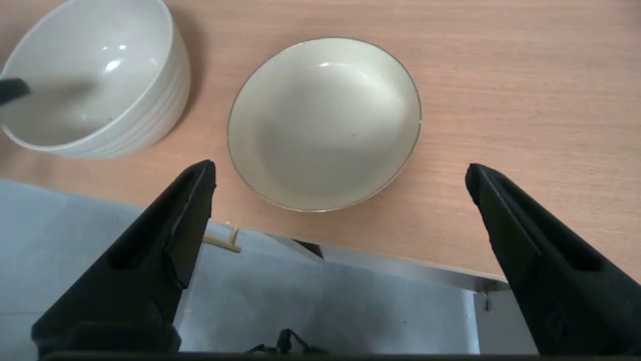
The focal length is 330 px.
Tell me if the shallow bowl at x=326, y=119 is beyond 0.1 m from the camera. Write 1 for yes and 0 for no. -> 1
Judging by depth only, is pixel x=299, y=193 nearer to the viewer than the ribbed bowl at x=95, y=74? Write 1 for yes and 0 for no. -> 1
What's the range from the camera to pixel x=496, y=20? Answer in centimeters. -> 26.3
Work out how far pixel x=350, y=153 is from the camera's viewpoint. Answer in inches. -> 9.4
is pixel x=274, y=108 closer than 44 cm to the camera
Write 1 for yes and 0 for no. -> 1
